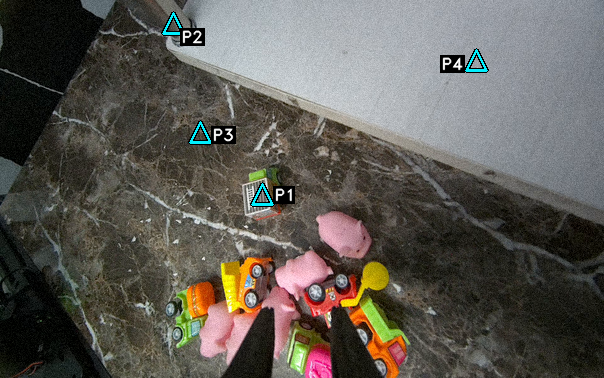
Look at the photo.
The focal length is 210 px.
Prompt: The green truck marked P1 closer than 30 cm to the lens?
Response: yep

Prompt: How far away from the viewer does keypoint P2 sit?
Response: 20.3 cm

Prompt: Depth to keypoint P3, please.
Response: 27.6 cm

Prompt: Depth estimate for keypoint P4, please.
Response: 13.4 cm

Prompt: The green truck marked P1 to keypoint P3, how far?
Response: 14.8 cm

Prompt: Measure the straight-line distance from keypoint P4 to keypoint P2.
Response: 25.4 cm

